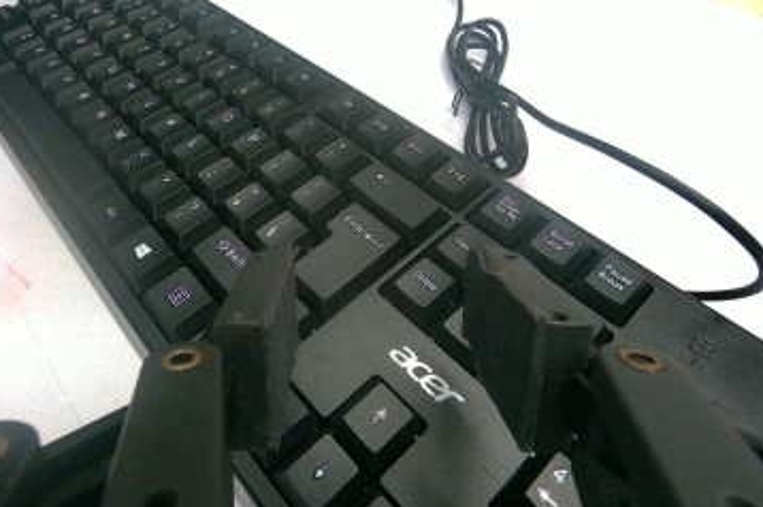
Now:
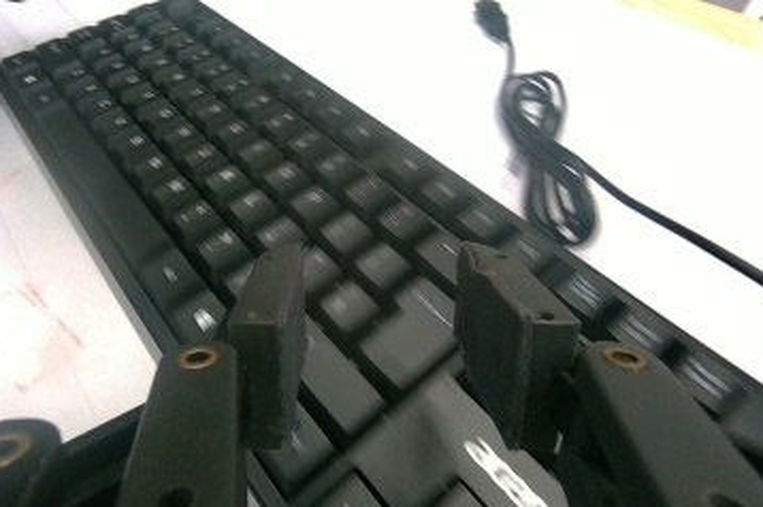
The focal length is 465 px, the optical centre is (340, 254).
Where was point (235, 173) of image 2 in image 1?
[178, 120]
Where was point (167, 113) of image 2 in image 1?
[116, 71]
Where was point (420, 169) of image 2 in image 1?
[358, 108]
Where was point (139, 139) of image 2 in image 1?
[86, 94]
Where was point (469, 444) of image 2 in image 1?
[392, 348]
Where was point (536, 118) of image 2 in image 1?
[479, 63]
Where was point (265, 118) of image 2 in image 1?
[210, 69]
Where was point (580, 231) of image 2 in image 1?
[515, 161]
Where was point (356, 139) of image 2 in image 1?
[298, 84]
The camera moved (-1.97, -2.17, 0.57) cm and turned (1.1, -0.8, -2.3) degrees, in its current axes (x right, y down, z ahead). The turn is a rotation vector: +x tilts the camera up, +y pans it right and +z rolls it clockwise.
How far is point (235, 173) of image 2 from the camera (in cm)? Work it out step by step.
Match in image 1: (178, 120)
Lens distortion: small
With the camera's turn undone = (178, 120) rotated by (-1.1, 0.8, 2.3) degrees = (191, 124)
Shift in y = 124 - 173 = -49 px
Pixels from centre = 124 - 254 = -130 px
Depth = (focal length * move down - pixels from centre * move ahead) / shift = (465 * (-2.17) - (-130) * 0.57) / (-49) = (-1009.05 - (-74.1)) / (-49) = -934.95 / (-49) = 19.1 cm
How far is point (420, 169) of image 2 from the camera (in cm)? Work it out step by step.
Match in image 1: (358, 108)
Lens distortion: small
With the camera's turn undone = (358, 108) rotated by (-1.1, 0.8, 2.3) degrees = (370, 119)
Shift in x = 370 - 420 = -50 px
Pixels from centre = 370 - 340 = 30 px
Depth = (focal length * move right - pixels from centre * move ahead) / shift = (465 * (-1.97) - 30 * 0.57) / (-50) = (-916.05 - 17.1) / (-50) = -933.15 / (-50) = 18.7 cm
